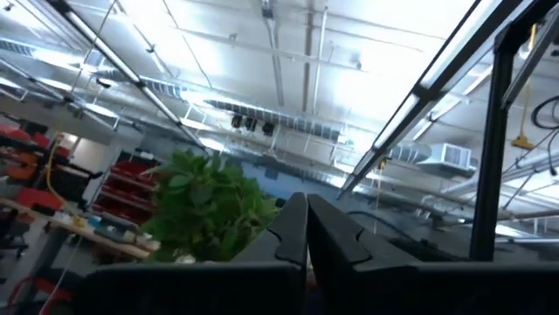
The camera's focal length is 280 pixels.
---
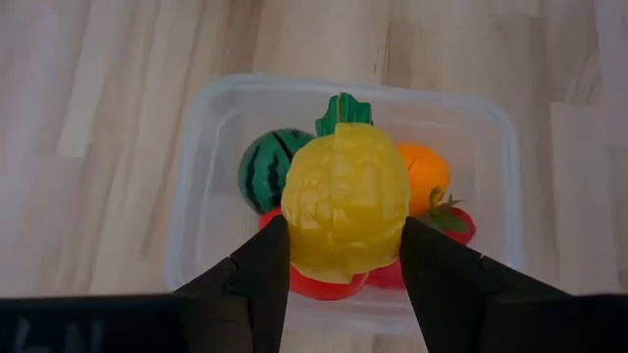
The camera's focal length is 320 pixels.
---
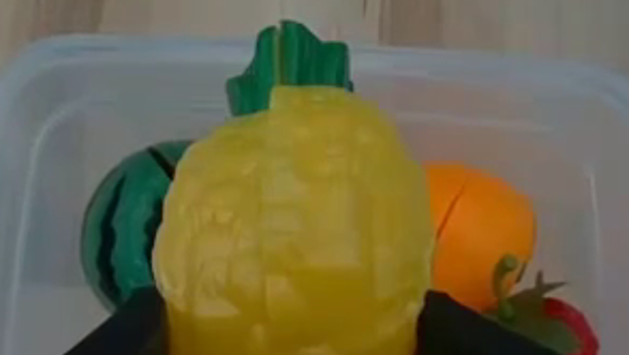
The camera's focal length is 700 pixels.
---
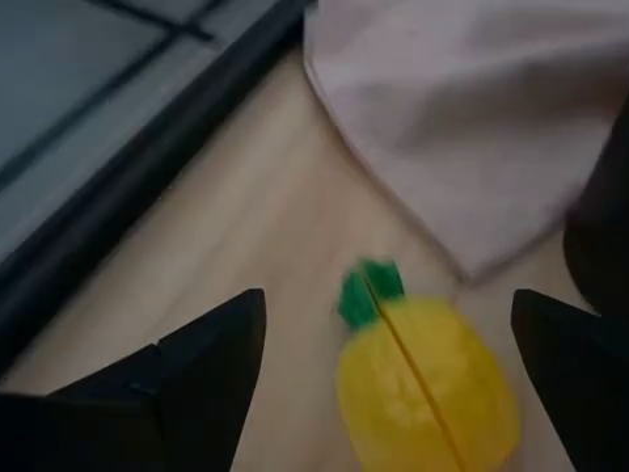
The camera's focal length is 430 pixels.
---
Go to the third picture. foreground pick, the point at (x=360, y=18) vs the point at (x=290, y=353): The point at (x=290, y=353).
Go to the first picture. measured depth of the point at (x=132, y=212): 15 feet.
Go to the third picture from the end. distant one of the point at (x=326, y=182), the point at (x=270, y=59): The point at (x=270, y=59).
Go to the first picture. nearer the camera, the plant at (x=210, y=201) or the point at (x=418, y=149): The plant at (x=210, y=201).
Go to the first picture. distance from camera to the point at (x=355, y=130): 12 feet.
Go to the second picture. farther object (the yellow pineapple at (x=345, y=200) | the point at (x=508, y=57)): The point at (x=508, y=57).
